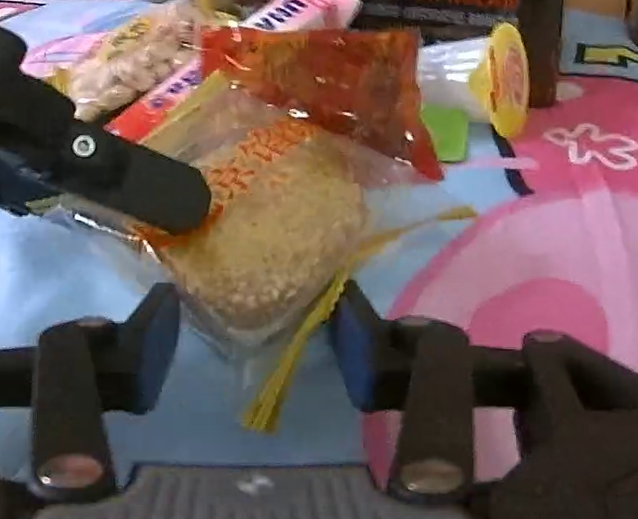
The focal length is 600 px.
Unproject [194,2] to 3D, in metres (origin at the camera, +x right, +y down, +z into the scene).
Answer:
(-0.059, -0.122, 0.267)

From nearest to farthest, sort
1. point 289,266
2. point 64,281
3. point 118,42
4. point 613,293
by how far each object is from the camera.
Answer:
point 289,266 < point 613,293 < point 64,281 < point 118,42

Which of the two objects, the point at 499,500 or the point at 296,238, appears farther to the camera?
the point at 296,238

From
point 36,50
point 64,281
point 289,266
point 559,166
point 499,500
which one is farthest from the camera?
point 36,50

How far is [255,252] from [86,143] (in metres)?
0.045

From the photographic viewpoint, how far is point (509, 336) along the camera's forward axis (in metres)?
0.160

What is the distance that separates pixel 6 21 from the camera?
0.424m

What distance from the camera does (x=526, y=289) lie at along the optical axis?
0.172 m

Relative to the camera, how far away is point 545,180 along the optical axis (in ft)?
0.694

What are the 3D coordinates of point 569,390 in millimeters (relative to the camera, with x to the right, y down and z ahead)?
(34, 19, 77)

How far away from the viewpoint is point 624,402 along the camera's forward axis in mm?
75

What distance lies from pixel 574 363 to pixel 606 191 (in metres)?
0.139

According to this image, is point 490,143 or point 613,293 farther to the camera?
point 490,143

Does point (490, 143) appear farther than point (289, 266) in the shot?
Yes

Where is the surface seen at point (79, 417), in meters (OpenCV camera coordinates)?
(-0.028, 0.020, 0.068)

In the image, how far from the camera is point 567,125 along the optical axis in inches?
9.55

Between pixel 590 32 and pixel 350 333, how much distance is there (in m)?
0.325

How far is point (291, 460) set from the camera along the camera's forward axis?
0.138m

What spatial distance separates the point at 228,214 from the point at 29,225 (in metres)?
0.111

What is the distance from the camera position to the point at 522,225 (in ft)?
0.634

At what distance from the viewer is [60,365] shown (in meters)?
0.078

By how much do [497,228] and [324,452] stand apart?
0.311ft

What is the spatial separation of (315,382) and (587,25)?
322 mm
